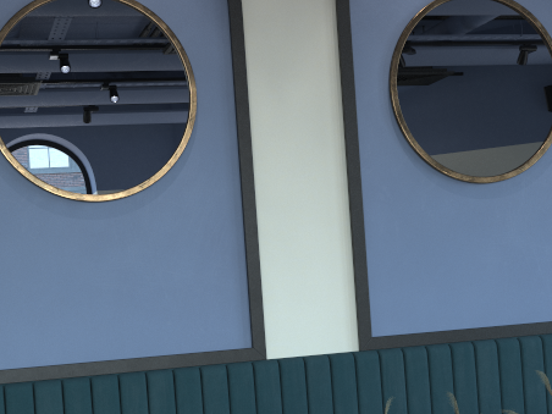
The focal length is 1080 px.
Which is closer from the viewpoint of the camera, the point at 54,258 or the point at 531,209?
the point at 54,258

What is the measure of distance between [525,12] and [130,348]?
232cm

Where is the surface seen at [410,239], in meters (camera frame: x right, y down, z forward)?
(0.59, 0.15, 4.74)

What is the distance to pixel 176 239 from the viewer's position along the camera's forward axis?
4.44 metres

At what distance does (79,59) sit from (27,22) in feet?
0.80

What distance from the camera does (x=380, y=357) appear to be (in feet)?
15.1

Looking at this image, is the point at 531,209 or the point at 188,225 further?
the point at 531,209

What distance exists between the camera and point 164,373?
4316mm

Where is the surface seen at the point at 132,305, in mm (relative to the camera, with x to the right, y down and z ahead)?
(-582, 402, 4369)

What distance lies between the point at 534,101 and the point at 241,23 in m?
1.40

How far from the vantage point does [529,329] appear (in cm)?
485

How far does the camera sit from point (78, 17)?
4.39 meters

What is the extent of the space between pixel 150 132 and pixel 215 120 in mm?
282

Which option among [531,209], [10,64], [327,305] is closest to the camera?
[10,64]

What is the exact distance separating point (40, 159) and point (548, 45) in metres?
2.34

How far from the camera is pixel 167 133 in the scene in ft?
14.6

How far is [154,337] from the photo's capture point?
4.38m

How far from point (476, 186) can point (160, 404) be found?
67.5 inches

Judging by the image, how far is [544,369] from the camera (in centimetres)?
481

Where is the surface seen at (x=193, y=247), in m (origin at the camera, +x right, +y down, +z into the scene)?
(-0.34, 0.17, 4.46)

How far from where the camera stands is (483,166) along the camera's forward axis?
486cm

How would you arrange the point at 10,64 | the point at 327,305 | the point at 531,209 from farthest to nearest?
the point at 531,209 → the point at 327,305 → the point at 10,64

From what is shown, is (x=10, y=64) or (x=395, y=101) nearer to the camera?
(x=10, y=64)
